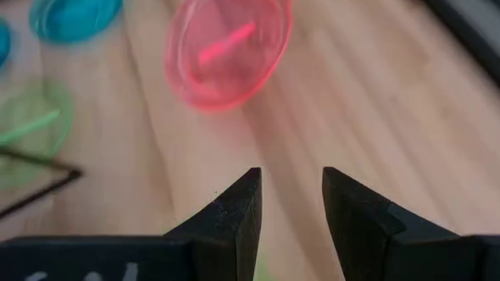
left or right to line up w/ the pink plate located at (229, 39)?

left

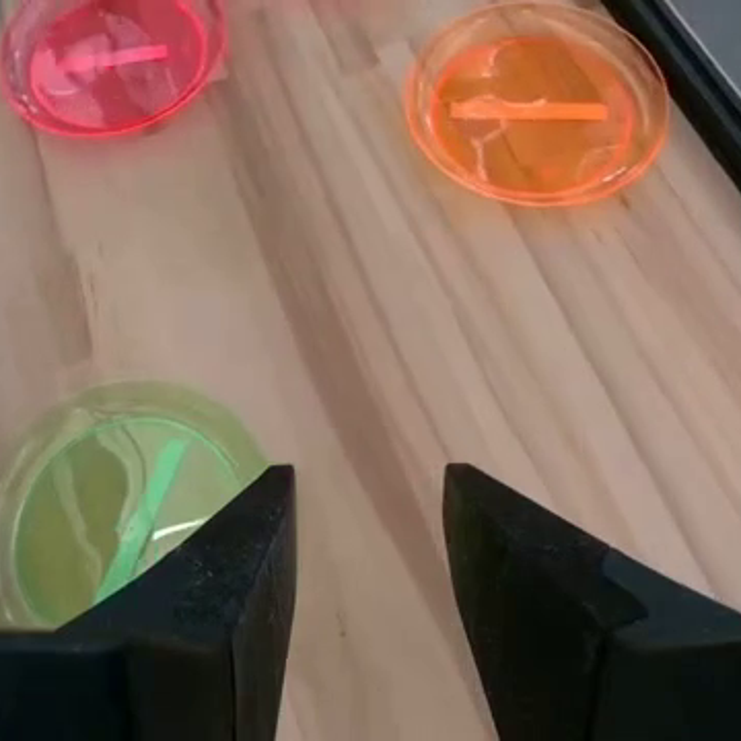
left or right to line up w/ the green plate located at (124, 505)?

left

